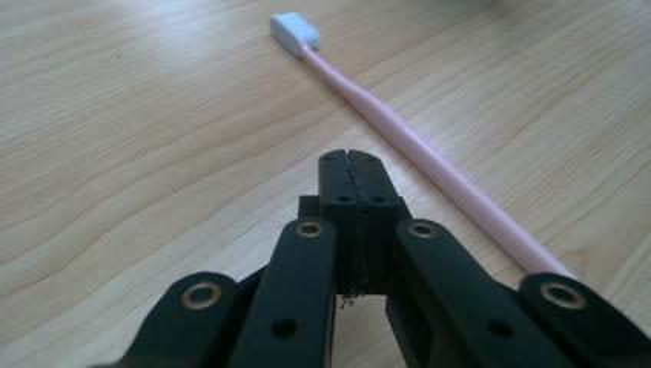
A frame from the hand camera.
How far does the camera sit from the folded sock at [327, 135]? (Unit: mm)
I can't answer that: there isn't a folded sock in the photo.
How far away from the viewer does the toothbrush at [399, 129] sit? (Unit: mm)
It's roughly 157 mm from the lens.
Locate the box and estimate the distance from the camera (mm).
I can't spot any box.
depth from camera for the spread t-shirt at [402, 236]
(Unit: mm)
The camera can't see the spread t-shirt from here.
